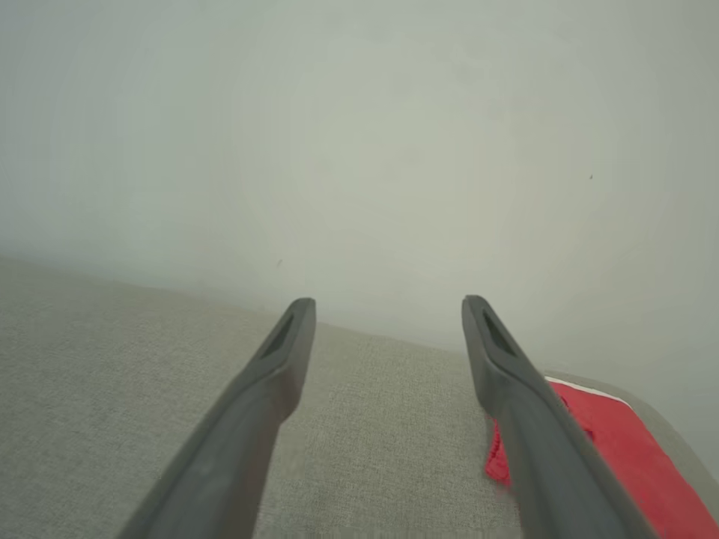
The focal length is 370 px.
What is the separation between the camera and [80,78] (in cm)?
51.4

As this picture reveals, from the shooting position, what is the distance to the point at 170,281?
594 millimetres

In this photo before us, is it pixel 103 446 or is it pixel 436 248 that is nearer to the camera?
pixel 103 446

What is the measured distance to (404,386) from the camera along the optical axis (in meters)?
0.321

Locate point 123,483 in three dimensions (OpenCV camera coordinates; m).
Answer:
(-0.137, 0.124, 0.214)

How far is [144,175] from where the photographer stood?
54.2 cm

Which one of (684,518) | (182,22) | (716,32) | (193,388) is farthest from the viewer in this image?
(182,22)

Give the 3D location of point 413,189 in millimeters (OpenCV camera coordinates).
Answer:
(72, -104, 478)

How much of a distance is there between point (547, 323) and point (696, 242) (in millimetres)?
213

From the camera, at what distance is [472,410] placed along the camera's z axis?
0.302 meters

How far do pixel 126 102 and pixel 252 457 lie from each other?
1.906 feet

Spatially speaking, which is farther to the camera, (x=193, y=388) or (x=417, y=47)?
(x=417, y=47)

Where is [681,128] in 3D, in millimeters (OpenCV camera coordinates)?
(376, -168, 391)

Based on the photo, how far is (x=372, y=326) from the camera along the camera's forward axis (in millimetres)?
556

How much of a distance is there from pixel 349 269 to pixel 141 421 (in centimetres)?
32.4

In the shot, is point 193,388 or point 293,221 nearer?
point 193,388

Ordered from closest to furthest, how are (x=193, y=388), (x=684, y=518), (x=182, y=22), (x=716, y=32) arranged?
(x=684, y=518)
(x=193, y=388)
(x=716, y=32)
(x=182, y=22)

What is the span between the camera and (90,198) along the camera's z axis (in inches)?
22.45

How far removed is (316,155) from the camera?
0.488 metres

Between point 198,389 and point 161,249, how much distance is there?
35.4cm

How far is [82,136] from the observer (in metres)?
0.541

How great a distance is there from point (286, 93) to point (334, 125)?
0.222 feet

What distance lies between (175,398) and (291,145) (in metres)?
0.334
